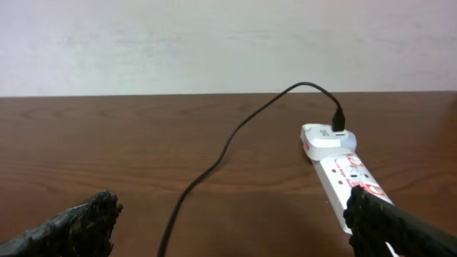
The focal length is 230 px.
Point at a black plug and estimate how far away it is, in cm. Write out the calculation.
Pixel: (338, 120)
Edges: (337, 131), (340, 107)
Size in pixels = √((340 − 337)² + (131 − 107)²) = 24 px
Actual size ≈ 3.6 cm
Distance = focal length × actual size ÷ size in pixels = 230 × 3.6 ÷ 24 = 34.5 cm
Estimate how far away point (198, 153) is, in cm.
41.0
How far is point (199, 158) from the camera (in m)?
0.396
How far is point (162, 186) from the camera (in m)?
0.344
